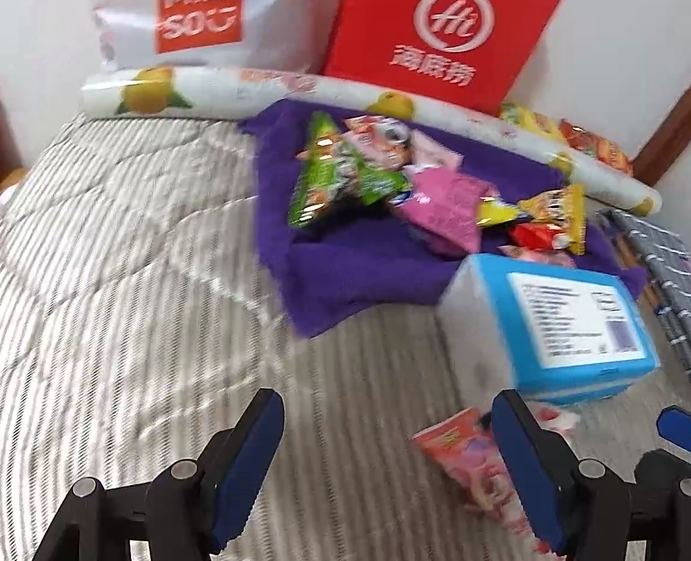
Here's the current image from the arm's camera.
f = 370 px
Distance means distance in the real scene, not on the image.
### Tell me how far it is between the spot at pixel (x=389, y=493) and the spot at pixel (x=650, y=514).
~139 mm

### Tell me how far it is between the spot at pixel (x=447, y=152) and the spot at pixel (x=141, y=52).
~318 mm

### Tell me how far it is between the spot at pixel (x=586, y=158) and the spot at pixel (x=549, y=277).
~348 mm

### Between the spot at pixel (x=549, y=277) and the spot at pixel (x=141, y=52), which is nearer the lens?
The spot at pixel (x=549, y=277) is nearer the lens.

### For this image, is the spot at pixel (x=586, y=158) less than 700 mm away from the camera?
yes

